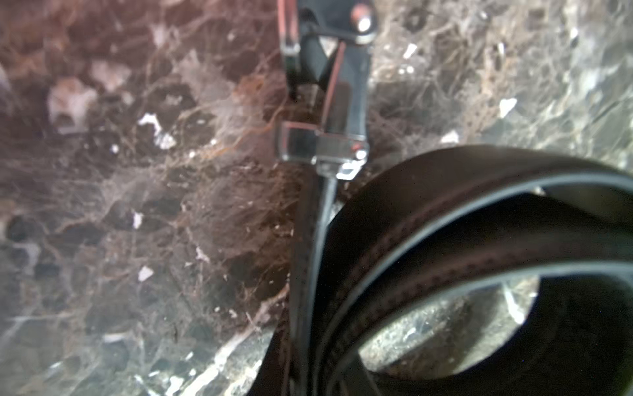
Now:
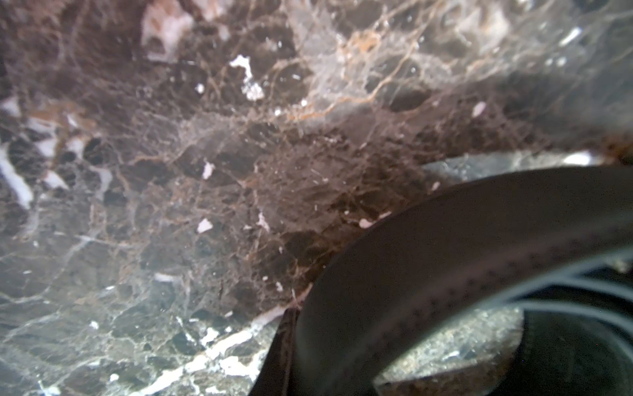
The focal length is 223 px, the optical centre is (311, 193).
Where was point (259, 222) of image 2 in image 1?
[198, 256]
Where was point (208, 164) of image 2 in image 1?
[136, 214]
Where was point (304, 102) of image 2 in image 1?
[213, 141]
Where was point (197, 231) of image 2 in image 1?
[139, 280]
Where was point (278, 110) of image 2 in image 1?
[192, 152]
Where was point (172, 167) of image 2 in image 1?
[101, 225]
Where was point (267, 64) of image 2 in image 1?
[173, 116]
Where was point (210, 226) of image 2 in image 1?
[150, 272]
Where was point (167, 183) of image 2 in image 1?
[99, 241]
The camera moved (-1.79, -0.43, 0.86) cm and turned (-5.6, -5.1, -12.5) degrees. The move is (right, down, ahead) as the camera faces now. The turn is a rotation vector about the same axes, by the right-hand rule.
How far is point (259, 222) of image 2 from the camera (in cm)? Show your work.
Same point in image 1: (198, 256)
Lens distortion: small
With the camera's turn undone = (198, 256) rotated by (5.6, 5.1, 12.5) degrees = (216, 209)
Disparity in x = 216 - 259 = -43 px
Pixels from centre = 216 - 311 = -95 px
Depth = (focal length · move right - pixels from centre · move ahead) / disparity = (223 · (-1.79) - (-95) · 0.86) / (-43) = (-399.17 - (-81.7)) / (-43) = -317.47 / (-43) = 7.4 cm
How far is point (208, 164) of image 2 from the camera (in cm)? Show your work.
Same point in image 1: (136, 214)
Lens distortion: small
With the camera's turn undone = (136, 214) rotated by (5.6, 5.1, 12.5) degrees = (167, 158)
Disparity in x = 167 - 208 = -41 px
Pixels from centre = 167 - 311 = -144 px
Depth = (focal length · move right - pixels from centre · move ahead) / disparity = (223 · (-1.79) - (-144) · 0.86) / (-41) = (-399.17 - (-123.84)) / (-41) = -275.33 / (-41) = 6.7 cm
